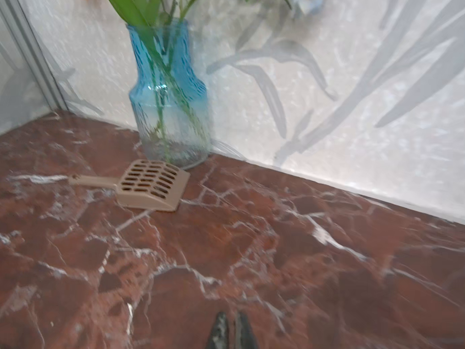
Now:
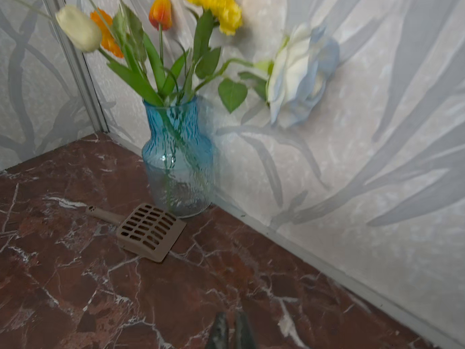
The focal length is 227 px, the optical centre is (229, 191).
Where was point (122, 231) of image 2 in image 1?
[123, 187]
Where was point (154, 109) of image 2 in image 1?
[139, 40]
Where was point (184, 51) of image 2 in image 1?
out of view
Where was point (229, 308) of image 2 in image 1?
[261, 234]
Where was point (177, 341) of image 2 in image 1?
[219, 273]
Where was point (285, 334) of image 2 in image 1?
[323, 242]
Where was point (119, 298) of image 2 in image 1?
[139, 252]
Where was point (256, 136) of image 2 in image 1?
[253, 62]
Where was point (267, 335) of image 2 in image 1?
[307, 247]
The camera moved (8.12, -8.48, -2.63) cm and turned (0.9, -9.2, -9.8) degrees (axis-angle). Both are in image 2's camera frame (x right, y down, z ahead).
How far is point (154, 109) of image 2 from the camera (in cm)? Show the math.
In image 1: (139, 40)
Lens distortion: small, but non-square pixels can throw off triangulation
Estimated depth ≈ 34.8 cm
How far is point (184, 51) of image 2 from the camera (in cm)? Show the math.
In image 1: out of view, so can't triangulate
Estimated depth ≈ 35.8 cm
